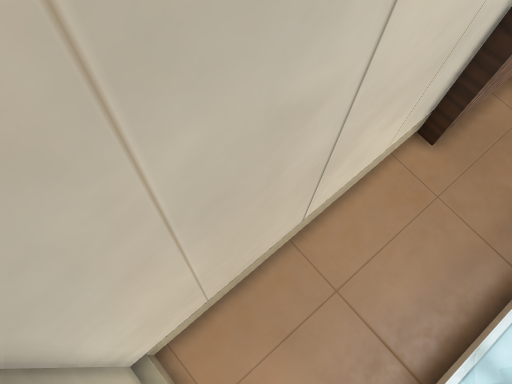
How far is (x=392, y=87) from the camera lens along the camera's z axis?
2.227ft

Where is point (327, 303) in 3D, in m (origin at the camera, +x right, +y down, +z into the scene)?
(0.180, 0.281, 1.083)

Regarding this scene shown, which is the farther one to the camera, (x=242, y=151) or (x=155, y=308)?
(x=155, y=308)

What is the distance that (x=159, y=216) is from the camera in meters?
0.420

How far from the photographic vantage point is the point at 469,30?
754 mm

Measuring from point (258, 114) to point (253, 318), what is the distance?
0.768 meters

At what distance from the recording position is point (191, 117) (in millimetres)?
320

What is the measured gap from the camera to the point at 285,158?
22.29 inches

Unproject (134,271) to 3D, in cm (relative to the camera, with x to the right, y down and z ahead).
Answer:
(-13.8, 9.0, 48.9)

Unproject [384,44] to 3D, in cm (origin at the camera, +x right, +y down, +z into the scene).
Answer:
(14.9, -17.1, 49.8)

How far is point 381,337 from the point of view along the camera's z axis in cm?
105.7

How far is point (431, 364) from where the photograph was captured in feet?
3.403

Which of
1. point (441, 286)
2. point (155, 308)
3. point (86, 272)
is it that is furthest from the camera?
point (441, 286)

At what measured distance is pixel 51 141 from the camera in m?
0.236

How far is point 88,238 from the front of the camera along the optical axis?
35.1 centimetres

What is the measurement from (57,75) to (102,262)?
24.2 cm

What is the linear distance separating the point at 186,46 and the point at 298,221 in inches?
31.76

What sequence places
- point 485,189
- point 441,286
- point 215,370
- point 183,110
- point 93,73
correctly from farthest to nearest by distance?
point 485,189 > point 441,286 > point 215,370 > point 183,110 > point 93,73

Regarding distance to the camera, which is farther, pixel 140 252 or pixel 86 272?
pixel 140 252

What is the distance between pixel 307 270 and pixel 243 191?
61.9 centimetres

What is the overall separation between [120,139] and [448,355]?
3.415 ft

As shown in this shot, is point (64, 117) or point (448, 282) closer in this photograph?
point (64, 117)

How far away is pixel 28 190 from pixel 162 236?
221mm
